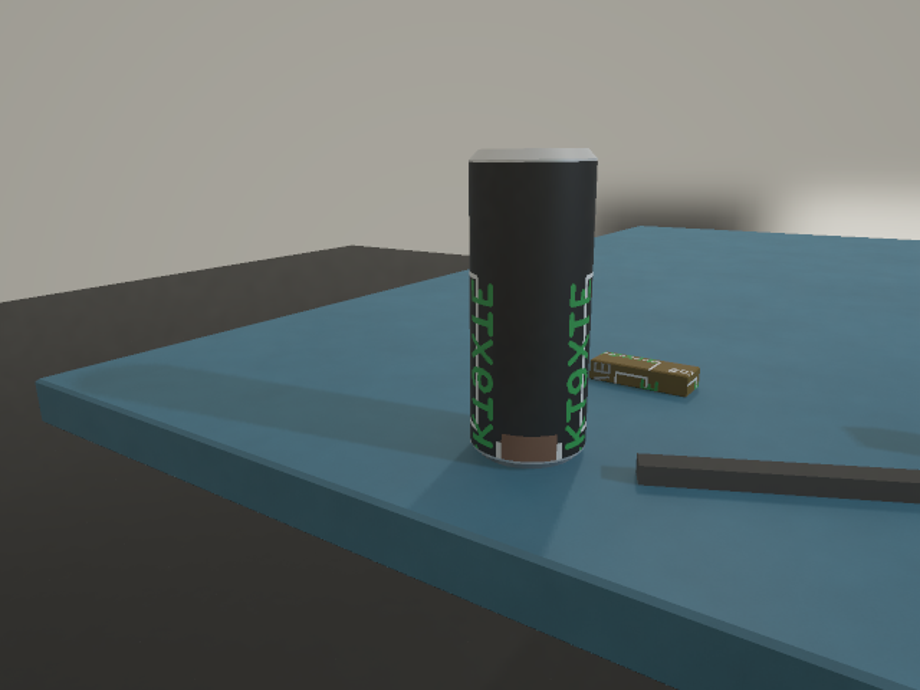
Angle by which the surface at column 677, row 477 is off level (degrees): 90
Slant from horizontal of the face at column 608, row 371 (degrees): 89
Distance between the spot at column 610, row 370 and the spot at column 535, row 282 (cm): 15.0
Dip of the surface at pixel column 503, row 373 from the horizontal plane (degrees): 90
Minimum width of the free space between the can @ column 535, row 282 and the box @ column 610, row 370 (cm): 8.0
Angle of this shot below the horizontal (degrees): 16
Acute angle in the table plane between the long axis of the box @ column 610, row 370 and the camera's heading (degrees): 54
